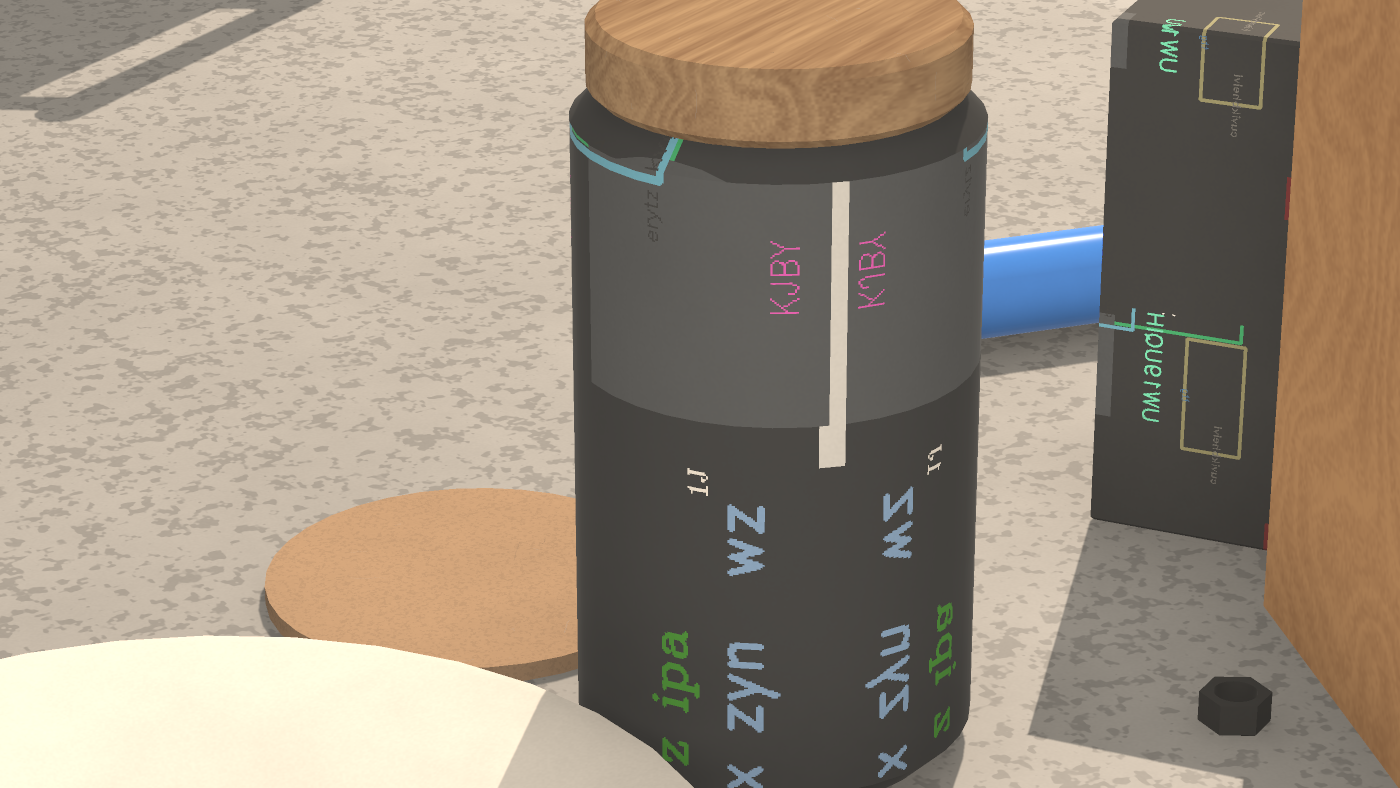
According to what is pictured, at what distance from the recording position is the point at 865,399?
68.7cm

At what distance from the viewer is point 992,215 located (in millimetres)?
1026

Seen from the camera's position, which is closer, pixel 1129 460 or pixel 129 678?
pixel 129 678

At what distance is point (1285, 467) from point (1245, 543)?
5.0 cm

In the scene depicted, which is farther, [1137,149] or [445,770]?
[1137,149]

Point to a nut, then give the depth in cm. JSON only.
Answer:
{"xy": [1235, 706], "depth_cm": 74.8}

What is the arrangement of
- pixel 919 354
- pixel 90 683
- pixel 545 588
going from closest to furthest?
pixel 919 354
pixel 90 683
pixel 545 588

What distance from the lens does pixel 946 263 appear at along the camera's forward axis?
689 mm

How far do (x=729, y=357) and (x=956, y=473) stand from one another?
57mm

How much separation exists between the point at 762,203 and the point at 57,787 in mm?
182

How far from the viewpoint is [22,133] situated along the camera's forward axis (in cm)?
109.0

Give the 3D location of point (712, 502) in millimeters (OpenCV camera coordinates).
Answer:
(2, 20, 694)

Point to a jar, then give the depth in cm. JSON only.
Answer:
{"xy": [778, 382], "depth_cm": 68.2}

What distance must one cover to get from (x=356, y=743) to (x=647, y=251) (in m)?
0.120

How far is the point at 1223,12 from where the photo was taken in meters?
0.802

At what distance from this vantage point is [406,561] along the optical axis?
0.816 meters

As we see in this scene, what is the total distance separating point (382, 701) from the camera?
2.419 feet

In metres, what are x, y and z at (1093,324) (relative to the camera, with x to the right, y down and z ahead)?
(0.101, -0.018, 0.953)

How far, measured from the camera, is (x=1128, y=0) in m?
1.208
